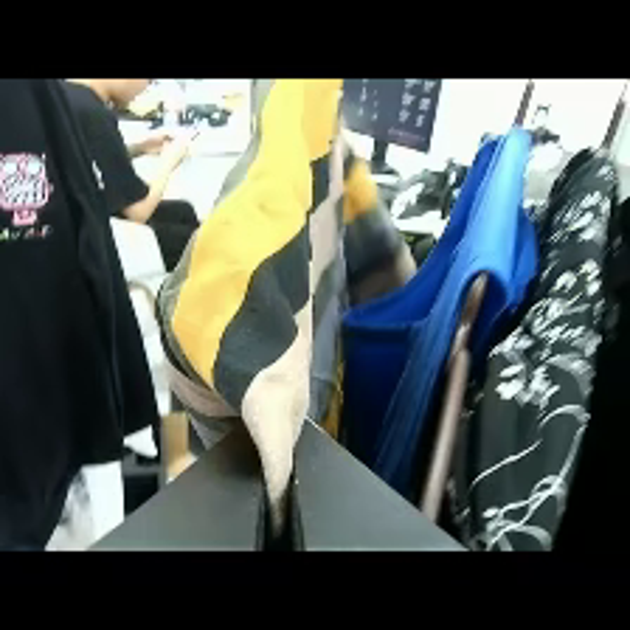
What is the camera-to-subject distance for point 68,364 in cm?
116.8

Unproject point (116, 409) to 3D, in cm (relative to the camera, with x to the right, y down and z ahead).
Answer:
(-30.5, 11.8, 125.9)

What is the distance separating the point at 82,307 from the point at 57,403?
0.606 feet

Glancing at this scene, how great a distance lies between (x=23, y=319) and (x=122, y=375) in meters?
0.266

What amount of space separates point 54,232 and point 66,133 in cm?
16.1

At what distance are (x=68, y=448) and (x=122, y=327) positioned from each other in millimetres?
250

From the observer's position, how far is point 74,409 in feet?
3.980

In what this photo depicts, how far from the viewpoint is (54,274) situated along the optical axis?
3.593 ft

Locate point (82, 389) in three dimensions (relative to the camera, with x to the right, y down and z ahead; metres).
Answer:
(-0.353, 0.076, 1.197)

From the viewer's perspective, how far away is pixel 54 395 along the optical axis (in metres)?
1.163

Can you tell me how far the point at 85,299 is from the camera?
113.3 centimetres

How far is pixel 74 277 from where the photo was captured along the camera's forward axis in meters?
1.115

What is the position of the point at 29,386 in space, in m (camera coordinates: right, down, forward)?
(-0.418, 0.065, 1.107)

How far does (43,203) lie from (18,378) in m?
0.293

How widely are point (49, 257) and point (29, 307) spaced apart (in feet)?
0.299

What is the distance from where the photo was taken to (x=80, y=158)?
1089 mm

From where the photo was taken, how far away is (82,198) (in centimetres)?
110.2

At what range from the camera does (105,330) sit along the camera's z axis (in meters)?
1.163
